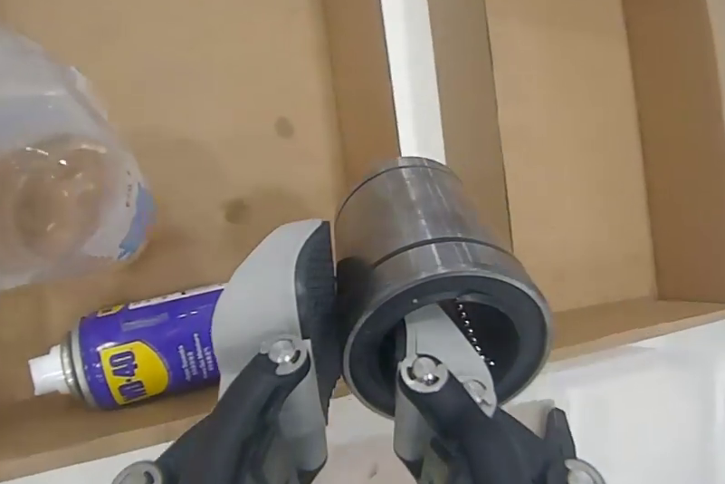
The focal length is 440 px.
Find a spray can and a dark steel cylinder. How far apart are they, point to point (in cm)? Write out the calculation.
Spray can: at (139, 350), depth ≈ 18.5 cm
Dark steel cylinder: at (413, 244), depth ≈ 11.4 cm
Gap across the image ≈ 11.6 cm
Depth gap = 18.5 - 11.4 = 7.1 cm
Straight-line distance = √(gap across the image² + depth gap²) = √(11.6² + 7.1²) = 13.6 cm
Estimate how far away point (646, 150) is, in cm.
36.3
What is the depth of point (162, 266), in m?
0.230
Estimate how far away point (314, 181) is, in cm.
26.1
